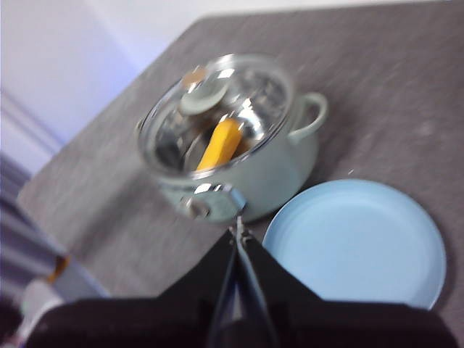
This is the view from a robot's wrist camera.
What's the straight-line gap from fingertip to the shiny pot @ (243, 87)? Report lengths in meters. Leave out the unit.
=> 0.406
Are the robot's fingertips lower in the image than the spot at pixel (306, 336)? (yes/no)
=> no
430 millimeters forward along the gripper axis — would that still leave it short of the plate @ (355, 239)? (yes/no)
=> no
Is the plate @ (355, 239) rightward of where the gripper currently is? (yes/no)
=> yes
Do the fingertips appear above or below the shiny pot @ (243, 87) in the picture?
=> below
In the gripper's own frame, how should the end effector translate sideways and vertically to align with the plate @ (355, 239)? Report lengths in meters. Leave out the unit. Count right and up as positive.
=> (0.145, -0.150)
